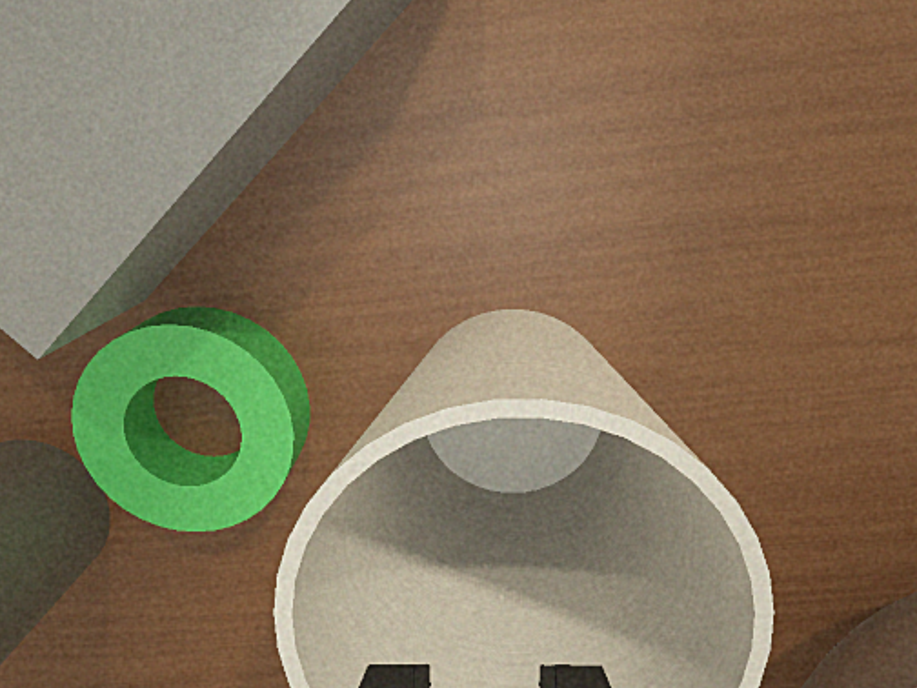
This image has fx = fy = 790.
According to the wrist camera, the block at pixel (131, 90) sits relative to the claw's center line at 7.5cm up.
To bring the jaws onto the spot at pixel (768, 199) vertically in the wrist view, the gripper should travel 4.2cm up.
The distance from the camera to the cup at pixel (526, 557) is 20.2cm.
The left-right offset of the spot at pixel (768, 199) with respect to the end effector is 7.5cm right.
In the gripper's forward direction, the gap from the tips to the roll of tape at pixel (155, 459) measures 10.1cm.
